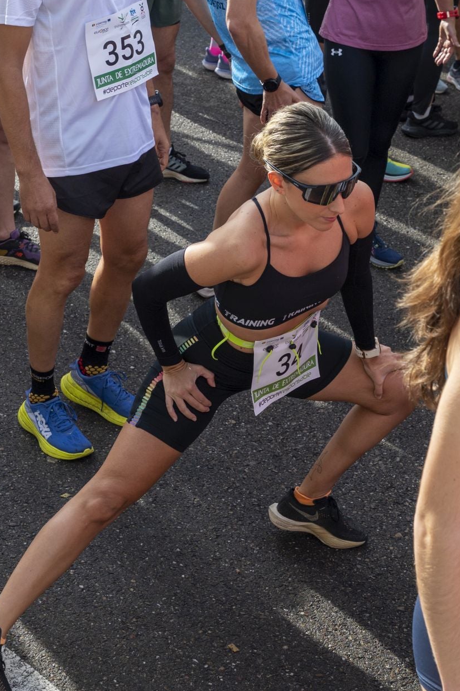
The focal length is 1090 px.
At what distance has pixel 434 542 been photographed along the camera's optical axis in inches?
72.0

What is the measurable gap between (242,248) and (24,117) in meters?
1.09

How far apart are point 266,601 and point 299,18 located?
250cm

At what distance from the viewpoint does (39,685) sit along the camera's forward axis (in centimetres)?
305

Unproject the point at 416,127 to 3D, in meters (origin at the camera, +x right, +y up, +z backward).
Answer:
(1.14, 1.33, -6.72)

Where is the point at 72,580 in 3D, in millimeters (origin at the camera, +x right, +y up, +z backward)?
(-498, -745, -3446)

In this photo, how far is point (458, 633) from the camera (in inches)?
73.3

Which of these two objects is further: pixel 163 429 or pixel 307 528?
pixel 307 528

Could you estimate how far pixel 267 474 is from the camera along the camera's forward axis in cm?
395

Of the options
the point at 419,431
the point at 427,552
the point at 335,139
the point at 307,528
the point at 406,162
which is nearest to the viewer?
the point at 427,552

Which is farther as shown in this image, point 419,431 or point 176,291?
point 419,431

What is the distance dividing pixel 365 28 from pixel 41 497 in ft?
8.31

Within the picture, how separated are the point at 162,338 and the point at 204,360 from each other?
15cm

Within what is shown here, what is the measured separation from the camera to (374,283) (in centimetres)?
523

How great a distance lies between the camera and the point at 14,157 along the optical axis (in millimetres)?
3593

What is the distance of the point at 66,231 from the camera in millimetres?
3754

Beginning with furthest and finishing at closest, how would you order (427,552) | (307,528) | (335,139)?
(307,528) > (335,139) > (427,552)

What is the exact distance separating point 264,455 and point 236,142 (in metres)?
3.00

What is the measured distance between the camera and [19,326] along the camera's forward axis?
15.6 ft

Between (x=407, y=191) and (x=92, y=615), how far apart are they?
3.55 m

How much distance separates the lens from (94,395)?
4225 mm

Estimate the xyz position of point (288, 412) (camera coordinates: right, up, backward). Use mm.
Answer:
(232, -265, -4330)
